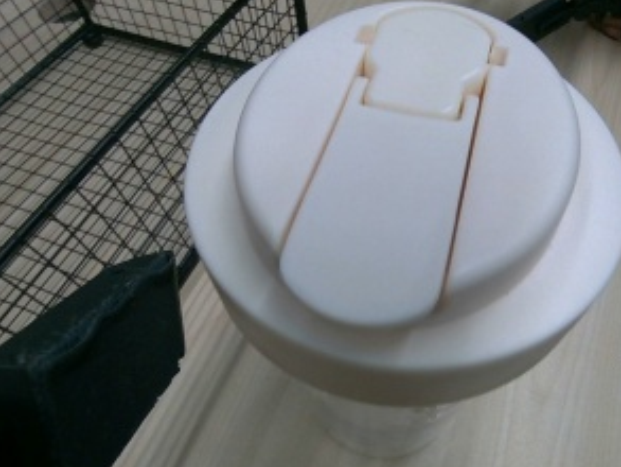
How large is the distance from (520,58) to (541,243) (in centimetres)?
3.9

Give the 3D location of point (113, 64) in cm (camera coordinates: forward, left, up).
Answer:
(38.7, 15.5, 13.4)

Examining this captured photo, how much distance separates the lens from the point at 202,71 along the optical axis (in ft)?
1.22

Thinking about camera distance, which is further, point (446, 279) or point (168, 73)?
point (168, 73)

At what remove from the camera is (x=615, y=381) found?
21.1 cm

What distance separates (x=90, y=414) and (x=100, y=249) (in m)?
0.25

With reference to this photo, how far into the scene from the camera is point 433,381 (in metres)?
0.07

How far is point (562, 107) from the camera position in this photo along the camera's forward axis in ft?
0.25

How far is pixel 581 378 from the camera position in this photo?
0.705ft

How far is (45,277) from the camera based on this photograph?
0.939 feet

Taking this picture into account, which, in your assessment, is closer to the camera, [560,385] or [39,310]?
[560,385]

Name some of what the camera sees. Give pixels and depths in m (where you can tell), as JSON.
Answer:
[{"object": "wire basket", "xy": [43, 141]}, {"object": "lid", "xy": [403, 173], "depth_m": 0.073}]

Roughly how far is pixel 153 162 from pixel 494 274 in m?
0.30

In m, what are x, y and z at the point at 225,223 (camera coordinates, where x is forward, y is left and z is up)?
(0.082, 0.014, 0.002)

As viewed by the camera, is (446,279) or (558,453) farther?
(558,453)

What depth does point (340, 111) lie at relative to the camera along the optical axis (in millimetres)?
82

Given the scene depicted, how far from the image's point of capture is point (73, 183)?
183 millimetres

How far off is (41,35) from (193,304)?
30.1cm
